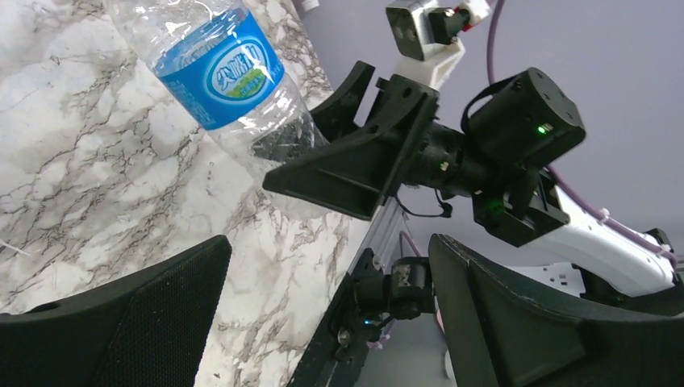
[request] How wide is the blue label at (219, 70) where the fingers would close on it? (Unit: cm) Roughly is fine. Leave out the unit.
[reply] 6
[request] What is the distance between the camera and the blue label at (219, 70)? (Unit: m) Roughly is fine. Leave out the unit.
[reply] 0.18
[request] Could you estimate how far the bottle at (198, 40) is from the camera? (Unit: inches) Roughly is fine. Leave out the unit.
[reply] 7
